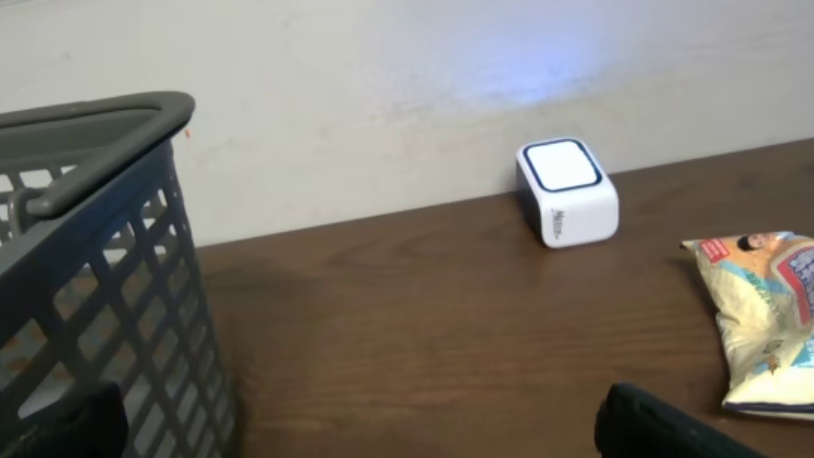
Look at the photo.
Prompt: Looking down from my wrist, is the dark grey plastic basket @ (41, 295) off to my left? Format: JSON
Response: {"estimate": true}

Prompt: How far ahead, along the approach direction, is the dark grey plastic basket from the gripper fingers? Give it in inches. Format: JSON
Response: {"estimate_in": 3.2}

